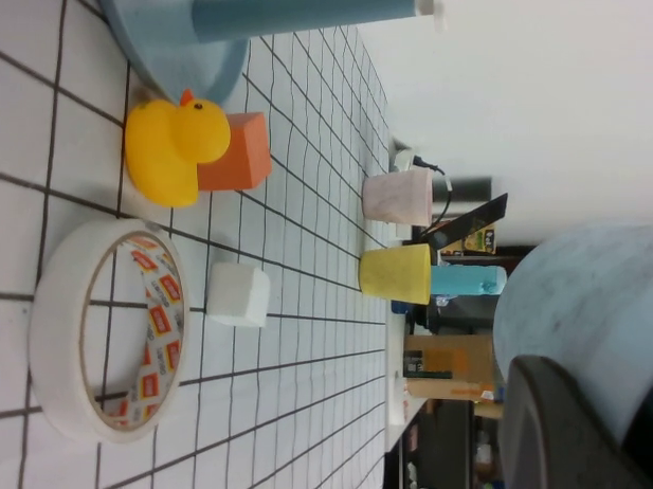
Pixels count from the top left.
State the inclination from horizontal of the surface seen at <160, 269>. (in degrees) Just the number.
90
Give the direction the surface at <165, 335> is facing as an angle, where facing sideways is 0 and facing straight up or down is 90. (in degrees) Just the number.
3
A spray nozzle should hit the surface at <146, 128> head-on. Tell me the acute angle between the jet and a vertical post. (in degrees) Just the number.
74
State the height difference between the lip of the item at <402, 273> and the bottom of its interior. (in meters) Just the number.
0.075
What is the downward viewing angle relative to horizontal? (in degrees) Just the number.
14
